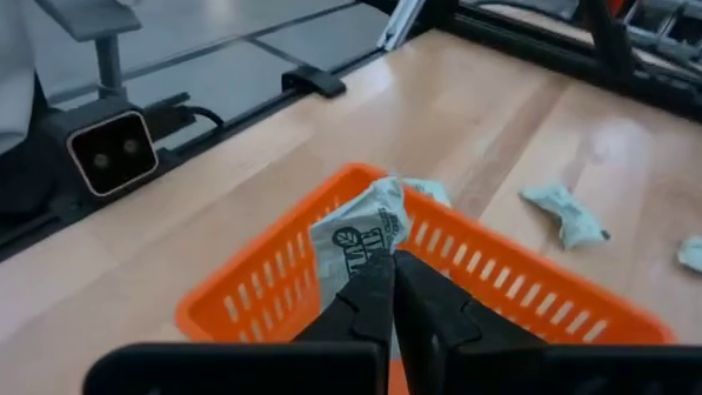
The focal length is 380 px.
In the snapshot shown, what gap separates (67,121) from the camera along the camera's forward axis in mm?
202

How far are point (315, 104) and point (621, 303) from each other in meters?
0.269

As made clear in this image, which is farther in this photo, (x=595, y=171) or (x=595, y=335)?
(x=595, y=171)

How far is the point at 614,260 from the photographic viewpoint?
0.792 feet

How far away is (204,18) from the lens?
7.586 feet

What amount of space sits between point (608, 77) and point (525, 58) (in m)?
0.092

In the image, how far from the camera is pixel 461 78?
15.99 inches

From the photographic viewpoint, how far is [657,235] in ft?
0.858

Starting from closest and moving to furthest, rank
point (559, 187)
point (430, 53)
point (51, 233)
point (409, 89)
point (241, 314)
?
point (241, 314) < point (51, 233) < point (559, 187) < point (409, 89) < point (430, 53)

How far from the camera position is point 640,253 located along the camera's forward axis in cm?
24.8

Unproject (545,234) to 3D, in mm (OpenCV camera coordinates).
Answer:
(129, 25, 252)

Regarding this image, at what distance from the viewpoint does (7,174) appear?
242 mm

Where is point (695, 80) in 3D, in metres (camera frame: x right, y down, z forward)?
(0.368, -0.125, 0.403)

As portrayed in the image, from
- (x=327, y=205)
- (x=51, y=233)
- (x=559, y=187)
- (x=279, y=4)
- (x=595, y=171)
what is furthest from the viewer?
(x=279, y=4)

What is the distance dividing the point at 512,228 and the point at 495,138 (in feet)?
0.351

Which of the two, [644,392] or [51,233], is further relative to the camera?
[51,233]

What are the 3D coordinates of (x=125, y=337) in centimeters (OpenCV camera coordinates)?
(-10.6, 6.6, 17.6)

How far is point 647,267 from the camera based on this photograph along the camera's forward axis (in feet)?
0.785

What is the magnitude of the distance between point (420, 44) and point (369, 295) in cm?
44.4

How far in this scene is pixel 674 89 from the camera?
389 millimetres

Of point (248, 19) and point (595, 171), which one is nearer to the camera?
point (595, 171)

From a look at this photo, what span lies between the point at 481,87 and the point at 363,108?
139 mm

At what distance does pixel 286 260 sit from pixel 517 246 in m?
0.102
